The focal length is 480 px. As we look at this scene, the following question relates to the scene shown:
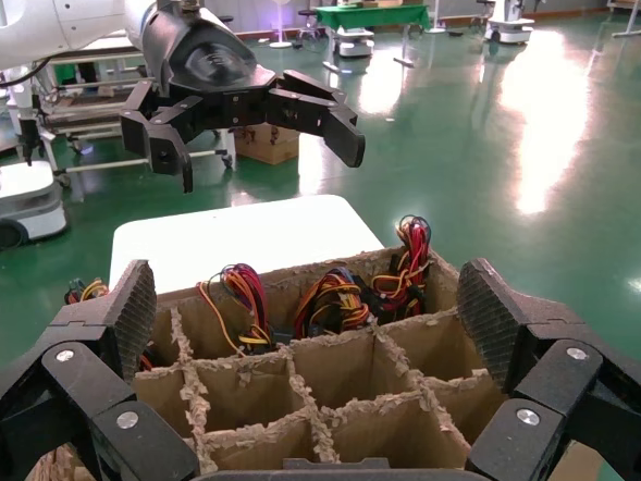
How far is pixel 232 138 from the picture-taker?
11.244ft

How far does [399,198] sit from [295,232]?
6.019ft

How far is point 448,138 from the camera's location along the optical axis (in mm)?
3666

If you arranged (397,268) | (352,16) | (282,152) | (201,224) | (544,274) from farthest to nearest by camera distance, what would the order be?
(352,16) → (282,152) → (544,274) → (201,224) → (397,268)

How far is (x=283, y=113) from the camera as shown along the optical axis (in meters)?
0.329

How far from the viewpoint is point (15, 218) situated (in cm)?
218.4

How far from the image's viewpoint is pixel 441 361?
50.2 centimetres

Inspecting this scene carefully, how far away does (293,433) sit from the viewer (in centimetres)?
36.4

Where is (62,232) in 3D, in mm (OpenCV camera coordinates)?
(-1392, -45, 2432)

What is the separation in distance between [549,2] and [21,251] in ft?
26.896

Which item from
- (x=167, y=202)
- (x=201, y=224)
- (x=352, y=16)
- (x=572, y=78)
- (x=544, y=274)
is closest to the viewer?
(x=201, y=224)

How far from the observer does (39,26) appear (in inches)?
19.52

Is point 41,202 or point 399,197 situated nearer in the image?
point 41,202

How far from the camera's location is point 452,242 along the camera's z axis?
8.063 feet

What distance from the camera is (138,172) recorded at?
313.7cm

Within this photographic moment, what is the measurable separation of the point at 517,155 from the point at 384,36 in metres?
4.123

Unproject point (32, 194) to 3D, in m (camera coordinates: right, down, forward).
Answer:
(-1.382, -0.223, 2.145)

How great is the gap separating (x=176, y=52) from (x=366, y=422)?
0.320m

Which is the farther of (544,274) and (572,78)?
(572,78)

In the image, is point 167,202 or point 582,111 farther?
point 582,111

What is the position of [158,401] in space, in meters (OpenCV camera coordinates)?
(-0.141, 0.140, 0.399)

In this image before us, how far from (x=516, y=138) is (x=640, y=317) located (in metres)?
1.977

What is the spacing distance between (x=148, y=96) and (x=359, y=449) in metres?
0.321
